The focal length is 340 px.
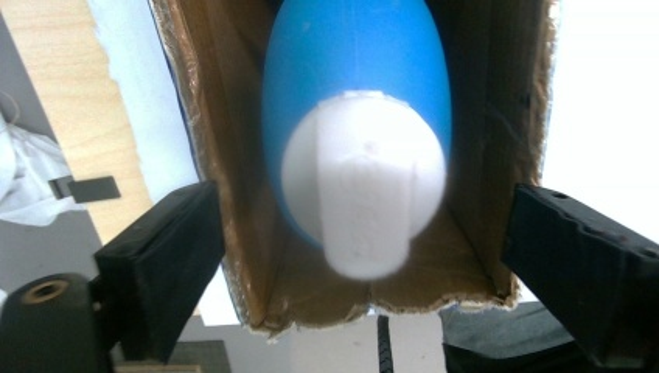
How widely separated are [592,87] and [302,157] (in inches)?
10.07

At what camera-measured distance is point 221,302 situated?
0.321m

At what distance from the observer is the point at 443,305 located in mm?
113

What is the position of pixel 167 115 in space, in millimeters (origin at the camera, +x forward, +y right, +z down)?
(263, -127, -55)

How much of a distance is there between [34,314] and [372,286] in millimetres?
94

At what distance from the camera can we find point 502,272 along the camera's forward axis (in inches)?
4.30

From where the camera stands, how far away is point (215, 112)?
10.5cm

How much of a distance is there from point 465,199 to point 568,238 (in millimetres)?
66

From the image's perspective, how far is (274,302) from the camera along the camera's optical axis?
0.129m

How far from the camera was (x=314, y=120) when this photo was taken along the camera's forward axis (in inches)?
2.95

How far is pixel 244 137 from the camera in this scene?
13.1 centimetres

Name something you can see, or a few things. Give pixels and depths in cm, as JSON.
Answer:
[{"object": "blue bottle", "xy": [353, 53], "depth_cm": 7.3}, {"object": "white cap", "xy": [366, 187], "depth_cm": 7.6}]

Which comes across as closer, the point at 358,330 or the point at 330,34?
the point at 330,34

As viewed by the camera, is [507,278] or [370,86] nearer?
[370,86]

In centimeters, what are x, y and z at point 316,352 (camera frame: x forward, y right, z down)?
(119.2, -4.9, 58.6)

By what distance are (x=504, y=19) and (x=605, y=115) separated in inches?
8.08

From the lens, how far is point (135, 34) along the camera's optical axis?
23.9cm

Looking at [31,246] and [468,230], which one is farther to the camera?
[31,246]
